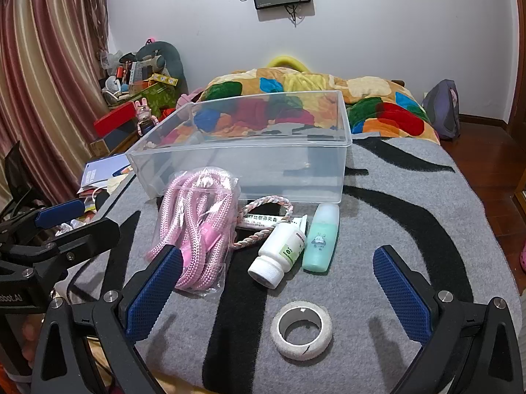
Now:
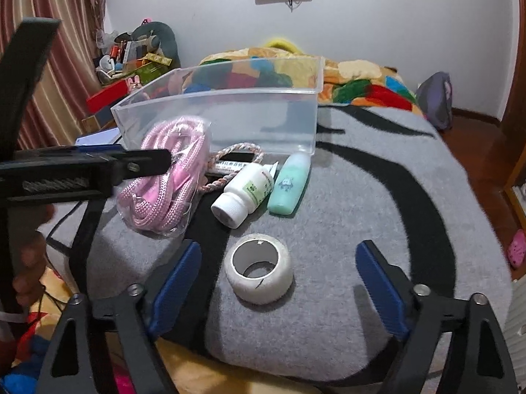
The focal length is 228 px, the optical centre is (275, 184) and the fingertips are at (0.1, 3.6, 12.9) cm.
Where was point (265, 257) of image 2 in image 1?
[304, 317]
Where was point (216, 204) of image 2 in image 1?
[252, 268]
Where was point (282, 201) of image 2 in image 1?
[316, 260]
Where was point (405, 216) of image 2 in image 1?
[430, 264]
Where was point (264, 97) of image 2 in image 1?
[291, 147]
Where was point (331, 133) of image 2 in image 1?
[355, 175]
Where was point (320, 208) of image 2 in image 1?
[351, 263]
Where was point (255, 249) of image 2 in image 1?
[297, 314]
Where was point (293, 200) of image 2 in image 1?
[327, 258]
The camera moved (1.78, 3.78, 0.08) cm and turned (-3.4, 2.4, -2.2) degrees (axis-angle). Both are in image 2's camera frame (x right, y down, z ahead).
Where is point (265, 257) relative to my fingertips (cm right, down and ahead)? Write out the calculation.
In image 1: (304, 317)
Lens distortion: too large to triangulate
Estimated depth ≈ 14.3 cm
Right of the camera ≈ -0.7 cm
Down from the camera ≈ 4.8 cm
From the fingertips = (right, down, depth) − fingertips = (-0.7, 4.8, 14.3) − (0.1, 3.6, 12.9) = (-0.8, 1.2, 1.4) cm
Between the fingers? maybe
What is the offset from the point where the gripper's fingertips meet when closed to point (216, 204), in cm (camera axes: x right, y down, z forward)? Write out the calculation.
In image 1: (252, 268)
Lens distortion: too large to triangulate
Estimated depth ≈ 15.9 cm
Right of the camera ≈ -4.3 cm
Down from the camera ≈ 1.4 cm
From the fingertips = (right, down, depth) − fingertips = (-4.3, 1.4, 15.9) − (0.1, 3.6, 12.9) = (-4.4, -2.2, 3.0) cm
Between the fingers? no
